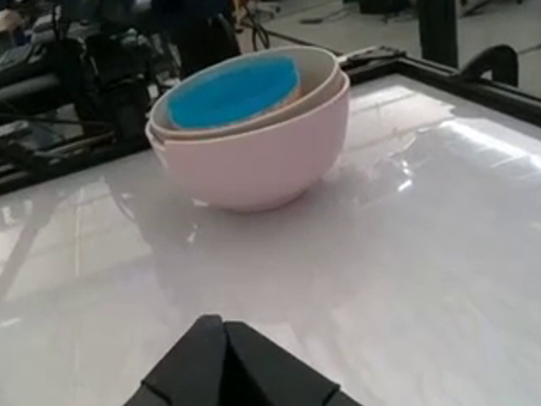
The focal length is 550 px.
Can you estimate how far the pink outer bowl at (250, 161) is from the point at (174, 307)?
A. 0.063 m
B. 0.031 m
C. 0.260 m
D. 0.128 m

D

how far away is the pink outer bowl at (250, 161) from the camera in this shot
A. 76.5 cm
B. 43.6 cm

B

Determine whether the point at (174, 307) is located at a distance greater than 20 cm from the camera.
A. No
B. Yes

B

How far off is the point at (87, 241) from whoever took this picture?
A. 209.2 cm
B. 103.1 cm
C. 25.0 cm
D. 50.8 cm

D

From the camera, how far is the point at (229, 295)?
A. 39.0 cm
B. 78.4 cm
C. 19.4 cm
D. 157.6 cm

A

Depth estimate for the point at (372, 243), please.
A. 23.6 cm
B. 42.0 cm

B

